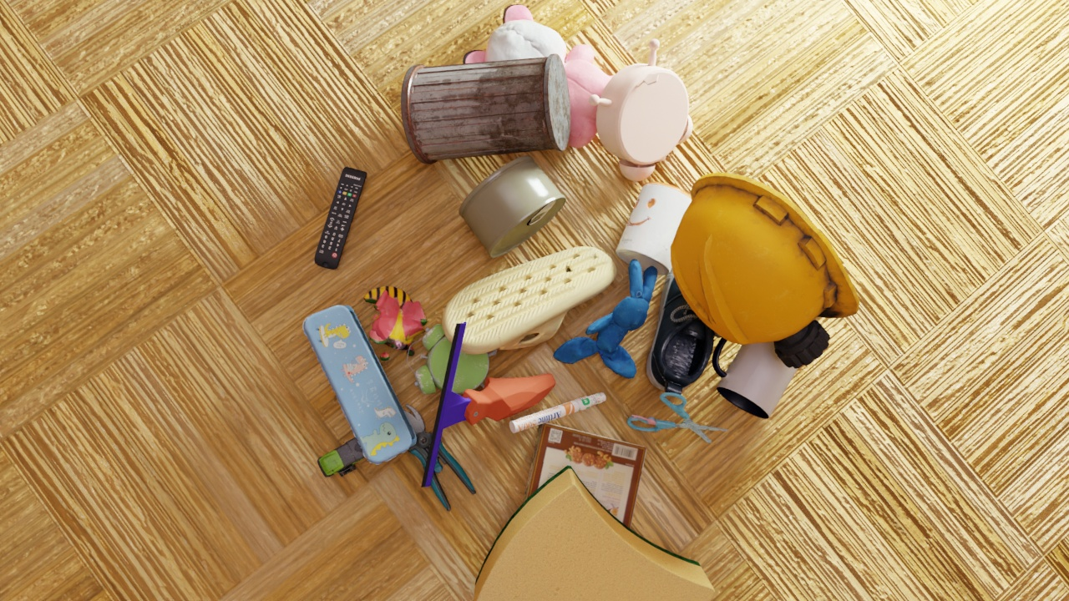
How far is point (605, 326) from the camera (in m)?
0.997
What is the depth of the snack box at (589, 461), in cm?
101.5
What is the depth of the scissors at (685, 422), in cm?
102.0
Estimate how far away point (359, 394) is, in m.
0.946
